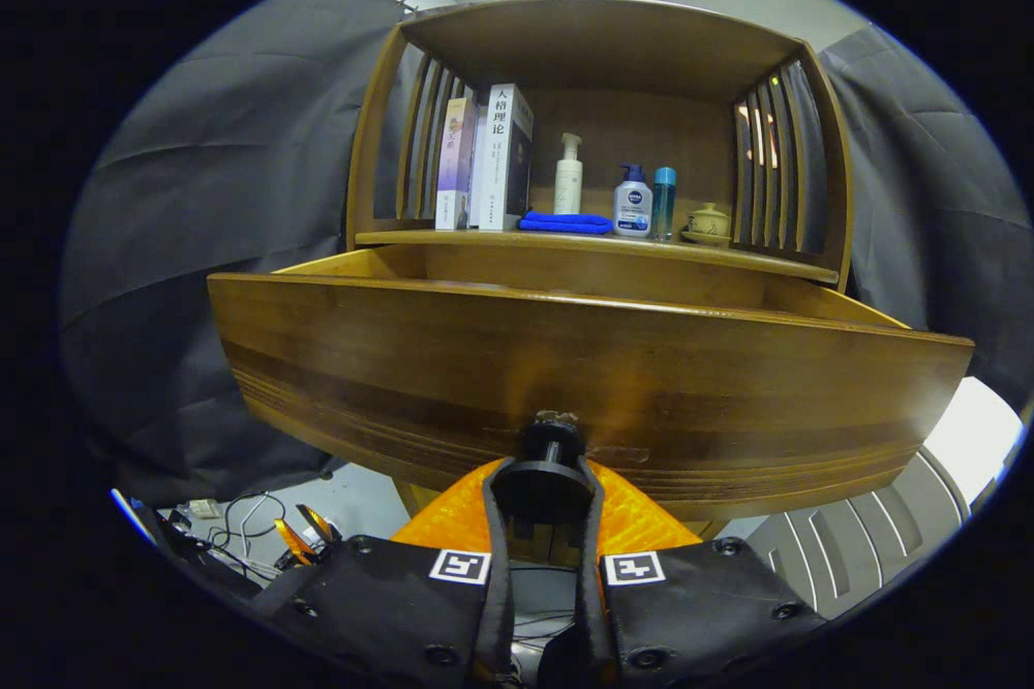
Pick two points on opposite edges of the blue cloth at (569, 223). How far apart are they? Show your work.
Physical span ≈ 13.5 cm
Edge pixels: (520, 220), (612, 226)
Span in pixels = sqrt((612 - 520)^2 + (226 - 220)^2) = 92 px
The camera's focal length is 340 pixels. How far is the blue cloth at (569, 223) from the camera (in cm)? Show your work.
Depth = focal length * physical span / span in pixels = 340 * 13.5 / 92 = 49.9 cm
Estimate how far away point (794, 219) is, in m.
0.346
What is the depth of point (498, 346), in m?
0.137
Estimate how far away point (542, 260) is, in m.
0.400
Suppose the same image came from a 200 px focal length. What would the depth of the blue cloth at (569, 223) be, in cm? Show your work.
Depth = focal length * physical span / span in pixels = 200 * 13.5 / 92 = 29.3 cm
